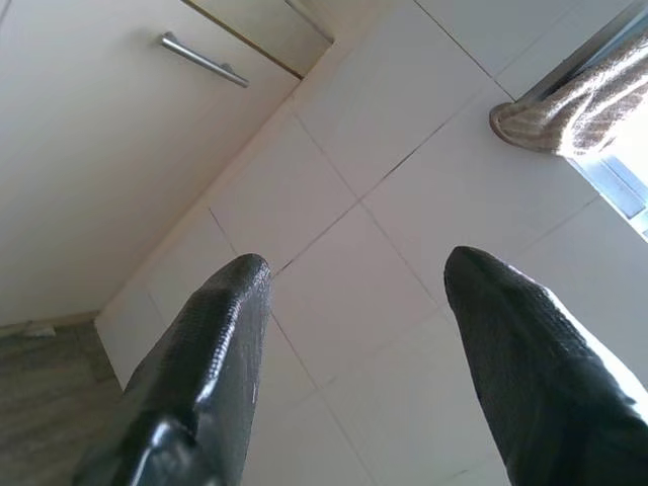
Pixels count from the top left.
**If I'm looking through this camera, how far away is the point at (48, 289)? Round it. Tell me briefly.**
It's 30 in away.

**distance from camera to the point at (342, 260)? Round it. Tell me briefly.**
Estimated at 25 in.

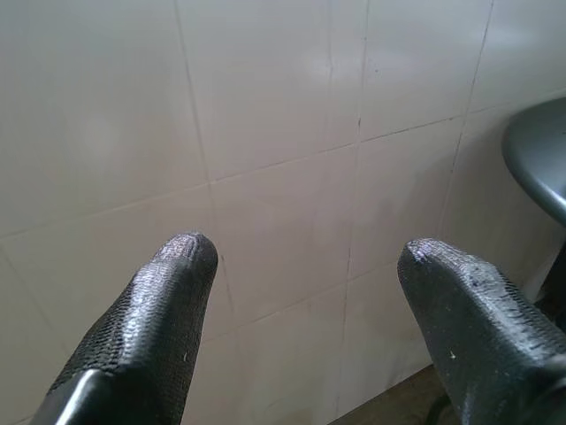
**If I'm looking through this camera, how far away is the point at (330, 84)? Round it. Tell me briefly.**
It's 15 in away.

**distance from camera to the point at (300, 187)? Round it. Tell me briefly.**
Estimated at 17 in.

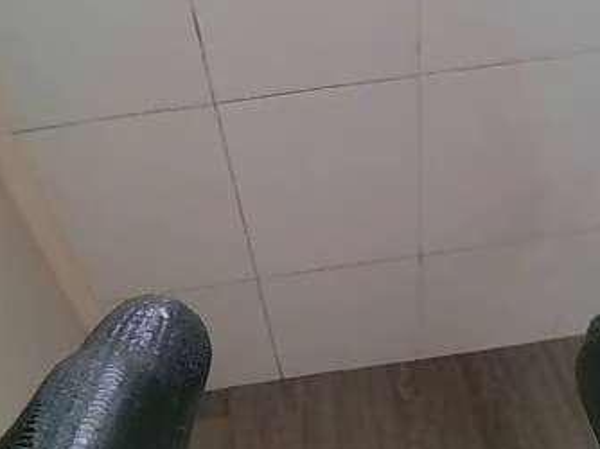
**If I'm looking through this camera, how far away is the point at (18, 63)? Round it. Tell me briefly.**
It's 26 in away.

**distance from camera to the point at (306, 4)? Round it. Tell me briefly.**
Estimated at 25 in.

